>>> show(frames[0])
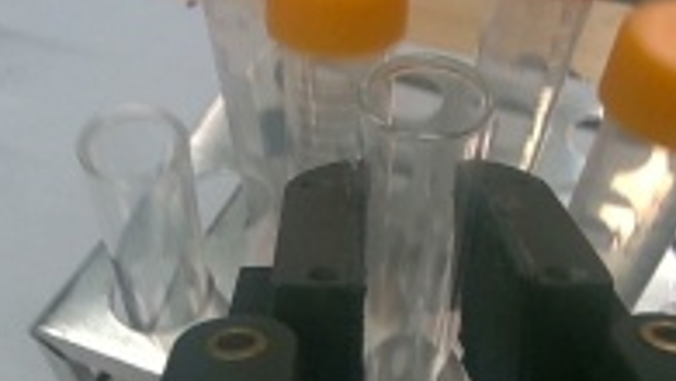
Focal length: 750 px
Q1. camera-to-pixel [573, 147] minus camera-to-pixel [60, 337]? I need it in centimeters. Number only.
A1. 3.0

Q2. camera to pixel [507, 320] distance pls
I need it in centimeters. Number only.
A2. 8.1

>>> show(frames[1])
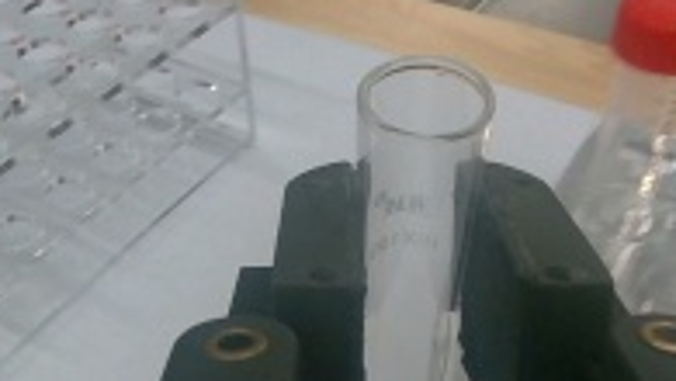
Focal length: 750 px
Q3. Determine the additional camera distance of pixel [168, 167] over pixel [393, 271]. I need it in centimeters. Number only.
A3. 23.2

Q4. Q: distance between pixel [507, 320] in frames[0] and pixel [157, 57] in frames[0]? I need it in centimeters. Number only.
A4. 26.0

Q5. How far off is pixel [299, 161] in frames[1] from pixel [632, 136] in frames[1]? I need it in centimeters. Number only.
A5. 18.0

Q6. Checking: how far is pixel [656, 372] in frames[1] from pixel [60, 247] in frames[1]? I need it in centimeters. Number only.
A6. 25.6

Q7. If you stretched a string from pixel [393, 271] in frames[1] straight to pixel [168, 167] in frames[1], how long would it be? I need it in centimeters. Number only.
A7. 24.6

